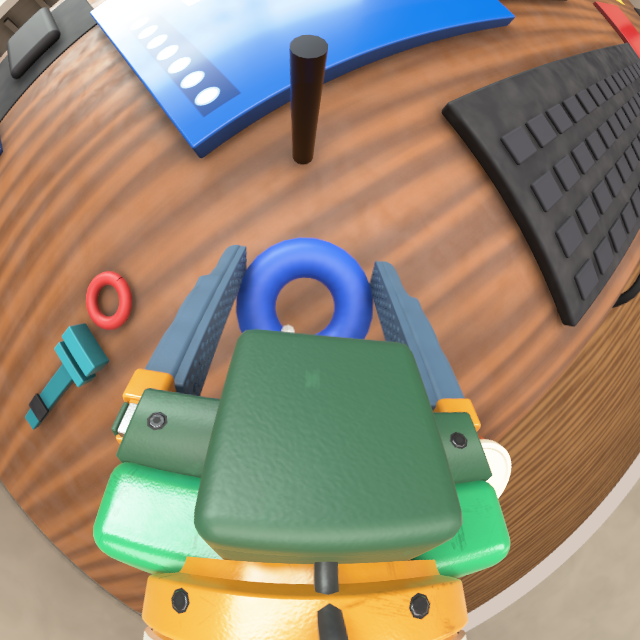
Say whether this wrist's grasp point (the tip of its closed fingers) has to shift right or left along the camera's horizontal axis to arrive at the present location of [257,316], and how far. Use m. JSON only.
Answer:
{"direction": "left", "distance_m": 0.026}

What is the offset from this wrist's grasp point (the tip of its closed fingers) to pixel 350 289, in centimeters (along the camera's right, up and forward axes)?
(2.1, -1.5, -1.2)

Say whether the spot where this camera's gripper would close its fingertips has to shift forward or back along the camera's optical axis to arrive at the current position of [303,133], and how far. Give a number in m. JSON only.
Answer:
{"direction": "forward", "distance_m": 0.030}

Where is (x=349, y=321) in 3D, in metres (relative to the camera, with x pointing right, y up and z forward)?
(0.015, -0.001, 0.155)

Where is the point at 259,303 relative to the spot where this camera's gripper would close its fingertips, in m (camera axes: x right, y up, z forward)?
(-0.025, -0.022, -0.015)

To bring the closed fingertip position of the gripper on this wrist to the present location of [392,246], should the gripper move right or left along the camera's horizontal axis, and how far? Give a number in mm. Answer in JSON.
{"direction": "right", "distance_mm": 74}

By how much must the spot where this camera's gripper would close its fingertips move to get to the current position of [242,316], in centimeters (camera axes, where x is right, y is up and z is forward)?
(-3.4, -2.8, -1.3)

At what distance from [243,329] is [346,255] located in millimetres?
66

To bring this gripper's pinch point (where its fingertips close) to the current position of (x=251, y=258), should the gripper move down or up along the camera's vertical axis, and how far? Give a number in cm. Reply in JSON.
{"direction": "up", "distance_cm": 2.6}

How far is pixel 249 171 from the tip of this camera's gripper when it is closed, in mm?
155

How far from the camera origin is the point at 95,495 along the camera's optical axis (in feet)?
0.923

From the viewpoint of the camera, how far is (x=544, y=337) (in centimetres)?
29.8

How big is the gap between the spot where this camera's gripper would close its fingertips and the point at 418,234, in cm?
15.7

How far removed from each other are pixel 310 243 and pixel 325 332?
0.157 ft

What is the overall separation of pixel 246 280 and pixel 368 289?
6.4 centimetres

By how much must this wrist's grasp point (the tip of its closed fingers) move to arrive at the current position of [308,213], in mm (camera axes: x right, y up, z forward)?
(-5, 67, 99)

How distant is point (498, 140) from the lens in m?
0.243

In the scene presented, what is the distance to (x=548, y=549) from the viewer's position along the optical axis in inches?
53.17

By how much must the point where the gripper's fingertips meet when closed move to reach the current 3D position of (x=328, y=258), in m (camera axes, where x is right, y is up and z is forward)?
(0.010, 0.001, -0.015)

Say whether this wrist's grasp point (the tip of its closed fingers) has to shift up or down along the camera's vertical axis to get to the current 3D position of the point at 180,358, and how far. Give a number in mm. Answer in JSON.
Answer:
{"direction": "down", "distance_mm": 42}
